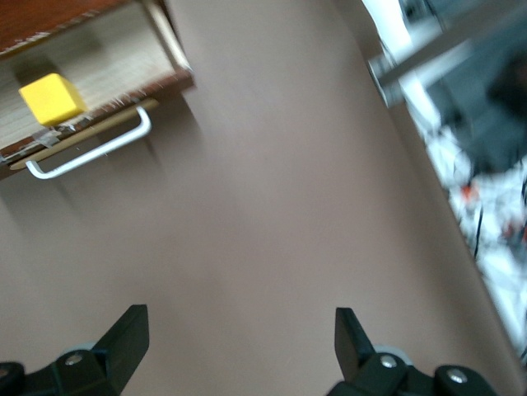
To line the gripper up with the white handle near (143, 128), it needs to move 15.4 centimetres to the left.
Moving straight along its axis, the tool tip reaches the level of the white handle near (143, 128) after 29.1 centimetres.
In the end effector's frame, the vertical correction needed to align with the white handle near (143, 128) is 12.5 centimetres up.
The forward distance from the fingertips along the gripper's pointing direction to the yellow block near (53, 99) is 25.3 centimetres.
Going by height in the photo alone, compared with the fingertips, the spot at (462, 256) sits higher.
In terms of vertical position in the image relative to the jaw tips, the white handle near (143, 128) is further up.
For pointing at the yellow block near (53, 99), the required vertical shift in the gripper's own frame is up.
